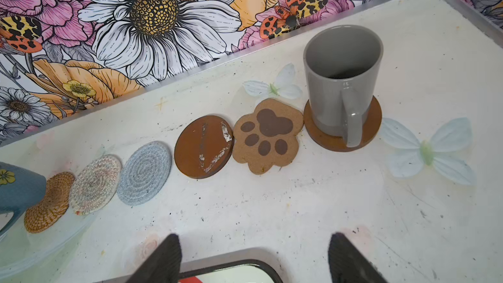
**Which is further into the scene, the tan coaster at 48,204 or the blue cup at 2,187?**
the tan coaster

**How much jaw opening does the grey cup at 339,83 require in meters?**
0.077m

**If you stretched a string from the worktop at 286,201 straight to the brown coaster at 327,139, how long would it be in meters?**
0.103m

**Who's farther from the camera here, the brown coaster at 327,139 or the grey cup at 339,83?**
the brown coaster

**Quick one: depth of the worktop in meters?**
0.297m

